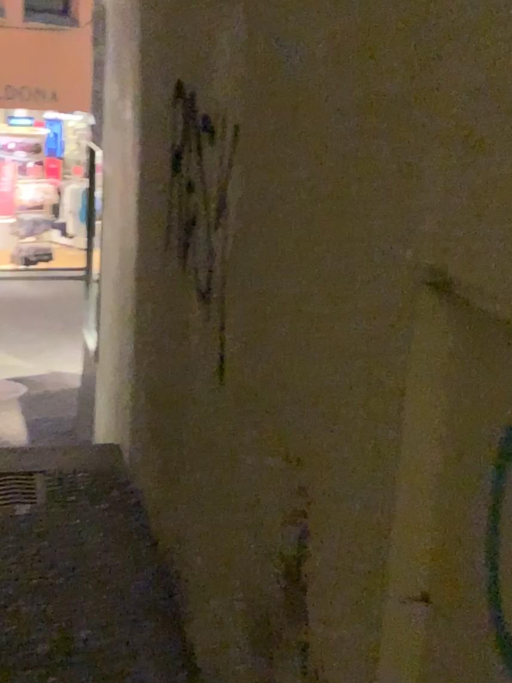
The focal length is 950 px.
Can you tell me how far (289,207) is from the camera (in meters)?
1.89

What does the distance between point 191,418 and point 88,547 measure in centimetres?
115

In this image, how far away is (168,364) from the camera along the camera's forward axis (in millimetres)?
3367

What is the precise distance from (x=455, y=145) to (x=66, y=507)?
333 cm

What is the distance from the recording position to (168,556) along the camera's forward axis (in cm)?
357

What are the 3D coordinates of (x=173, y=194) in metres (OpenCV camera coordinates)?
(-0.28, -0.50, 3.21)

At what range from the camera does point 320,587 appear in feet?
5.60

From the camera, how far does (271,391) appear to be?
6.75 feet

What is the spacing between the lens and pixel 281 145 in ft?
6.40

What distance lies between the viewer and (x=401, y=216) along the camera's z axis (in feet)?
4.52

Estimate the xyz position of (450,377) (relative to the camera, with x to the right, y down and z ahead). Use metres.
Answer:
(0.28, 0.05, 1.35)

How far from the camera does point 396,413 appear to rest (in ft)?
4.81

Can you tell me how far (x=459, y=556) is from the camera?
1.37 m

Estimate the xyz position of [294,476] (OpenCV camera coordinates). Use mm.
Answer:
(78, 274, 1945)
